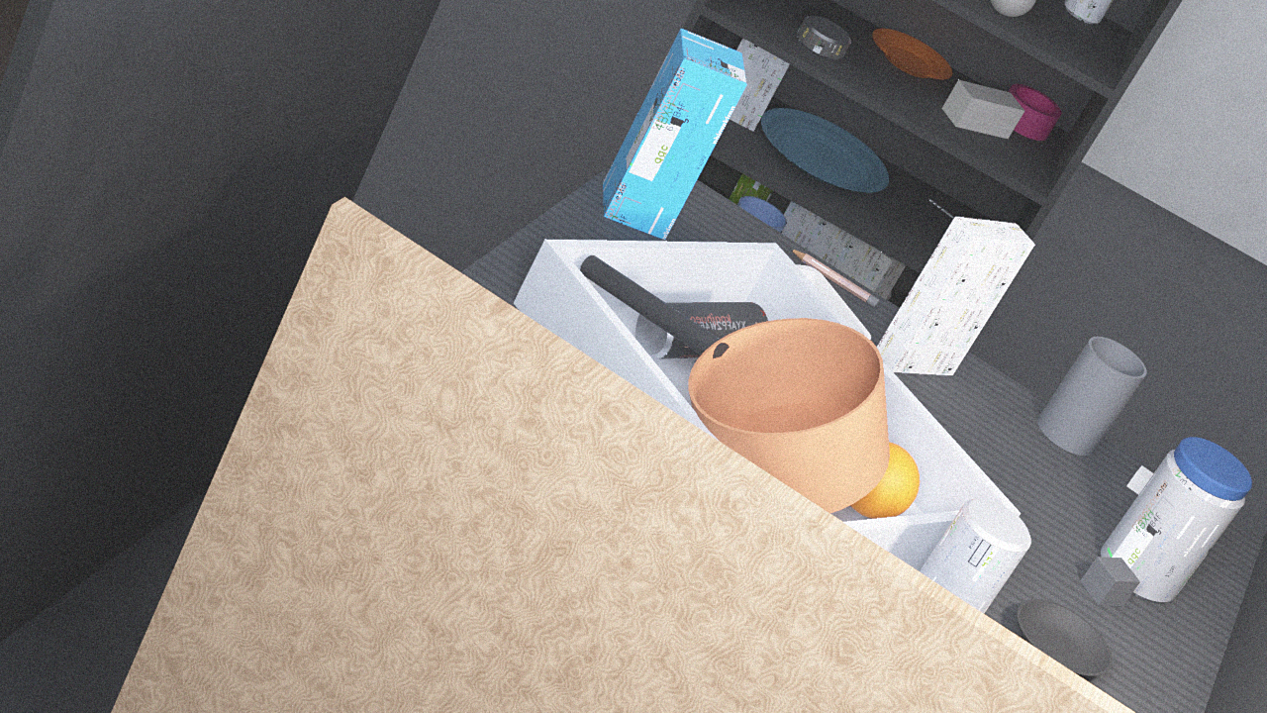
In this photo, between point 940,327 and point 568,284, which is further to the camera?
point 940,327

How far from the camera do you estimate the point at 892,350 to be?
7.752 feet

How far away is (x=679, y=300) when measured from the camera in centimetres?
226.8

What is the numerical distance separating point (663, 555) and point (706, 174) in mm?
2477

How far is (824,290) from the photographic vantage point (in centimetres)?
242.9

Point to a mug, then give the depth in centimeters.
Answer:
(1092,395), 235.7 centimeters

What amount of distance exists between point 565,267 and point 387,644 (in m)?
0.412

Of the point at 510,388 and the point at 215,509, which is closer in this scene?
the point at 510,388

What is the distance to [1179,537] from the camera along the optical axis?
2.165 m

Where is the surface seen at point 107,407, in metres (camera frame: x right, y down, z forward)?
(-0.546, 0.053, 2.387)

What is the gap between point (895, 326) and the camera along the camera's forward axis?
236.1 cm

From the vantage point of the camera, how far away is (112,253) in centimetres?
215.8

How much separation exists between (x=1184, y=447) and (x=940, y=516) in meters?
0.294

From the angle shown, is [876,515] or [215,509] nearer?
[215,509]

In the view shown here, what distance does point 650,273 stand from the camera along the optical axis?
87.16 inches

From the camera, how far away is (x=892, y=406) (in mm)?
2183

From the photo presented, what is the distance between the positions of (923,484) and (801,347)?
19.6cm

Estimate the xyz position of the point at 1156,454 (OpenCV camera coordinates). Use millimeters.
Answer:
(933, 174, 4100)
